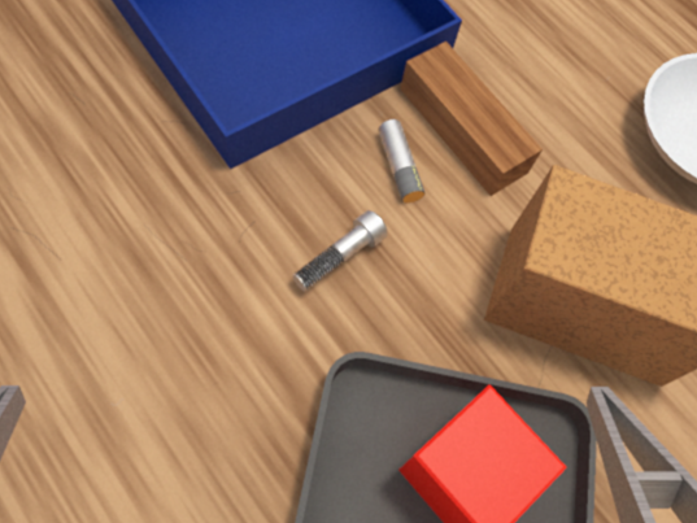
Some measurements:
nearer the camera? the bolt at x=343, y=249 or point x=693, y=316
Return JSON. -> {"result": "point x=693, y=316"}
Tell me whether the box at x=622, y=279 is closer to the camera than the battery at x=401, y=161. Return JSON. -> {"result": true}
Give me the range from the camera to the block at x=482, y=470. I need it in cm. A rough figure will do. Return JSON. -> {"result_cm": 30}
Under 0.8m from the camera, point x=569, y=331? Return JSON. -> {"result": true}
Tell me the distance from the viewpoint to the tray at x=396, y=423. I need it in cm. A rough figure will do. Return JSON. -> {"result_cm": 35}
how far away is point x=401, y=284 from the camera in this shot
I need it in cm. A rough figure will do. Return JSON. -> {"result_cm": 39}
